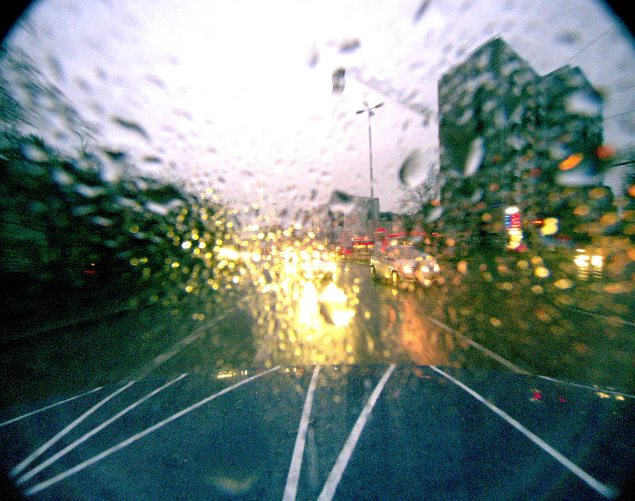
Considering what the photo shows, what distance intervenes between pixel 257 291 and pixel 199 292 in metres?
2.88

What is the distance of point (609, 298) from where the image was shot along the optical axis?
20.5ft

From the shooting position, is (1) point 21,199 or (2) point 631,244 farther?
(2) point 631,244

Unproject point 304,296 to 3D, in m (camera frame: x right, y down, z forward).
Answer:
(-0.52, 1.62, 8.34)

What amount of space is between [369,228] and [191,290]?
588 inches

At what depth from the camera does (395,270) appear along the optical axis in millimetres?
9047

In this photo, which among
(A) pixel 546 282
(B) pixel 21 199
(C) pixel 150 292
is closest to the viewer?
(B) pixel 21 199

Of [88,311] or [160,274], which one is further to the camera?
[160,274]

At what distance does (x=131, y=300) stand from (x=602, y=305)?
14.7 meters

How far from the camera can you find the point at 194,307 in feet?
24.1

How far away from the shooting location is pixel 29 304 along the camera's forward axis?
6.03 metres

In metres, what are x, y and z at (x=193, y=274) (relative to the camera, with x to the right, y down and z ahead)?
(-9.35, 1.61, 16.64)

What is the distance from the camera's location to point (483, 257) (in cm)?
911

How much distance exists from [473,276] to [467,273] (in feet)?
0.76

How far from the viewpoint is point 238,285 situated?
11.8m

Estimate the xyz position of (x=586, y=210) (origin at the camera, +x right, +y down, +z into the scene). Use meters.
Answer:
(67.20, -10.56, 55.90)

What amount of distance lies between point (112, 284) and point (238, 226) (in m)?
28.5

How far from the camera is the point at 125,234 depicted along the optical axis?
24.6 feet

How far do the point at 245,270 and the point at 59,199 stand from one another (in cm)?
1404

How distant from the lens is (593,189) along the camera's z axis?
58.5m

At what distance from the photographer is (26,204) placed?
227 inches

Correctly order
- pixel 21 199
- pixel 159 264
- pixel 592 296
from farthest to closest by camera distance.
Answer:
pixel 159 264, pixel 592 296, pixel 21 199
